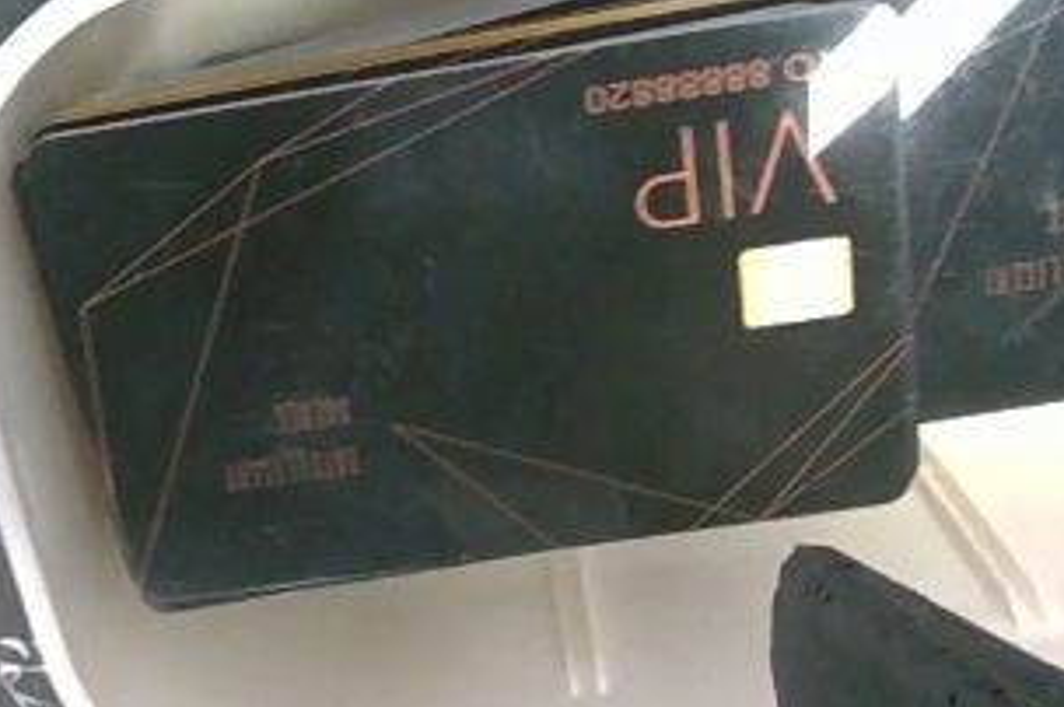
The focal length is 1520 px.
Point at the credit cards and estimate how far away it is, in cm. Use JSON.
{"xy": [474, 313], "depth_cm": 15.5}
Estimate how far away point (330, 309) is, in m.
0.156
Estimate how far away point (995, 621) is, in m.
0.185
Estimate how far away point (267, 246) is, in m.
0.153
